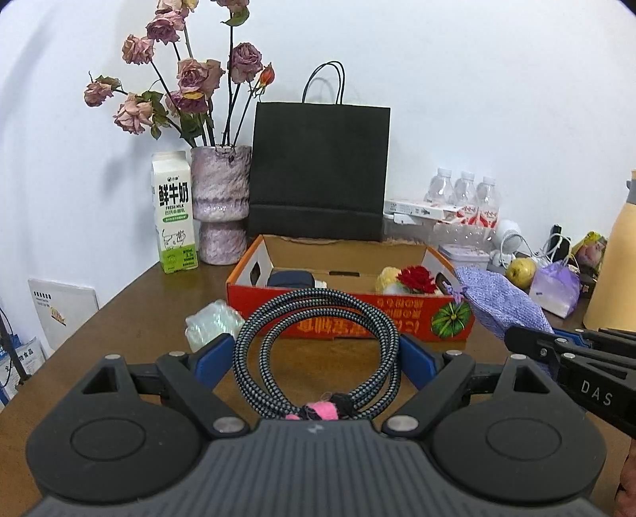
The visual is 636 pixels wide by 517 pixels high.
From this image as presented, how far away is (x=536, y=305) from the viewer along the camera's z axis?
167 millimetres

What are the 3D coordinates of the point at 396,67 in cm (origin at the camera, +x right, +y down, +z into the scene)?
(17.7, -43.9, 53.5)

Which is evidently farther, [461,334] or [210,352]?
[461,334]

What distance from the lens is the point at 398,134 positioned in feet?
1.940

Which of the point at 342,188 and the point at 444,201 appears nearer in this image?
the point at 342,188

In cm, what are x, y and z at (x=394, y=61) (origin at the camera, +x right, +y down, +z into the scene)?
(17.4, -45.2, 52.9)

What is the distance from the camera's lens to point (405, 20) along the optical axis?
48.6 cm

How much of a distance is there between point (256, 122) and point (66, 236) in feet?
2.373

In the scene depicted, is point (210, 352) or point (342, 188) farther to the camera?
point (342, 188)

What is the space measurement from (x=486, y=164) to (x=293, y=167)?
464 millimetres

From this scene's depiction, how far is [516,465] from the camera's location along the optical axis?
38 millimetres

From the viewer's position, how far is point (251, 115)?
58.6cm

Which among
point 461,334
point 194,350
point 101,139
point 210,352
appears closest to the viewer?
point 210,352

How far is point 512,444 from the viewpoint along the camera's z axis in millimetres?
44

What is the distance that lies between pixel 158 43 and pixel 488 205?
898 millimetres

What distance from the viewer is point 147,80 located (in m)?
0.540

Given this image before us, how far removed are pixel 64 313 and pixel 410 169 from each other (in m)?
1.191

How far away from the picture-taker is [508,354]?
33.2 cm

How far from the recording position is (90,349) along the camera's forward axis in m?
0.291

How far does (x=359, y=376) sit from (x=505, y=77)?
75.6 centimetres

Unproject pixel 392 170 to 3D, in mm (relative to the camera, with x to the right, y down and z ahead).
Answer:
(168, -210, 621)

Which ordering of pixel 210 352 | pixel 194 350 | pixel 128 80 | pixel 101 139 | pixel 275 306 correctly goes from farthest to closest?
pixel 101 139, pixel 128 80, pixel 194 350, pixel 275 306, pixel 210 352

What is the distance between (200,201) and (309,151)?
0.225 metres
